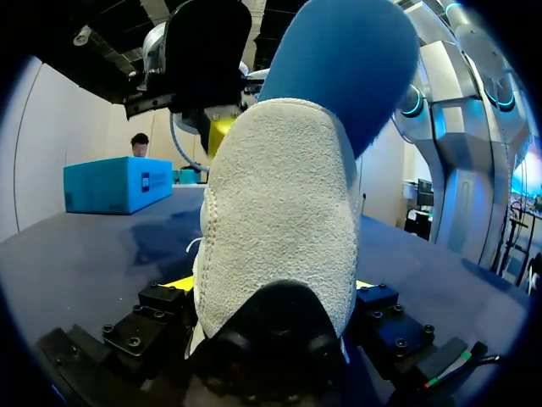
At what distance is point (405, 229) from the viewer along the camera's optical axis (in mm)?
2031

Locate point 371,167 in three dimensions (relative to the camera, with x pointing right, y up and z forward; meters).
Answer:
(1.474, 0.584, 2.250)

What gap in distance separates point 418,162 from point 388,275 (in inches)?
120.18

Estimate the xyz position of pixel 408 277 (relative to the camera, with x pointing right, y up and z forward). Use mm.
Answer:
(166, -83, 153)

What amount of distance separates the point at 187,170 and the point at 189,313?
194.3cm

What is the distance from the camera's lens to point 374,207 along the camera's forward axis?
7.741ft

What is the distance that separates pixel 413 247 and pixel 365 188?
7.796ft

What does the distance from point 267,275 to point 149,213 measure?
43.9 centimetres

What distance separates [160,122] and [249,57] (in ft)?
10.48

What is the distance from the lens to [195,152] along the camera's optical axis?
7.585 feet

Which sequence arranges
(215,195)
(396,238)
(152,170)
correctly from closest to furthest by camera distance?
(215,195), (396,238), (152,170)

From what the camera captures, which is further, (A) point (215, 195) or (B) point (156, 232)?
(B) point (156, 232)

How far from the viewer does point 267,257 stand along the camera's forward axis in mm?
45

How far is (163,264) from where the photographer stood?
172 mm

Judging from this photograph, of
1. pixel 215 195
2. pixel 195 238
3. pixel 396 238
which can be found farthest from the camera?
pixel 396 238

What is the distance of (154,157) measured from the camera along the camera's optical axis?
229.8 cm

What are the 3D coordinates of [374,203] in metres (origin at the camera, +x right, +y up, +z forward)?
(1.572, 0.059, 2.350)

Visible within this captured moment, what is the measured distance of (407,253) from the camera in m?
0.22

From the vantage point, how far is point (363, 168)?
2.25 meters

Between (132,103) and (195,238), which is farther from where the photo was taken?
(195,238)

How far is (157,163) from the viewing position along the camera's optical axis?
19.49 inches

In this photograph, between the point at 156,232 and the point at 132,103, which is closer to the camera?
the point at 132,103

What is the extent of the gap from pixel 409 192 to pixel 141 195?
3.12 metres
